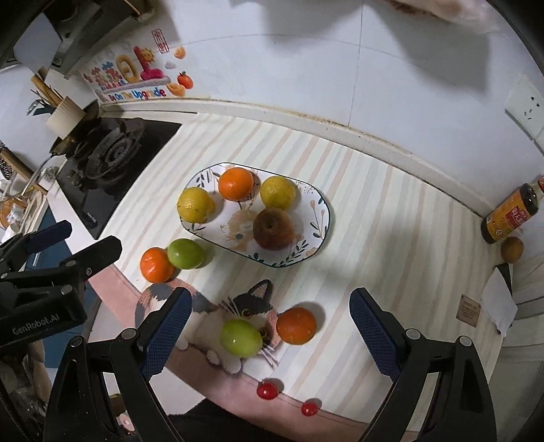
Estimate the camera's range to the orange located at column 156, row 265. In cm, please.

30.8 centimetres.

Point to an oval patterned plate.

column 317, row 218

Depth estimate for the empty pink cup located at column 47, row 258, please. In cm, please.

Not in this picture.

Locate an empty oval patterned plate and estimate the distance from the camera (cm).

Not in this picture.

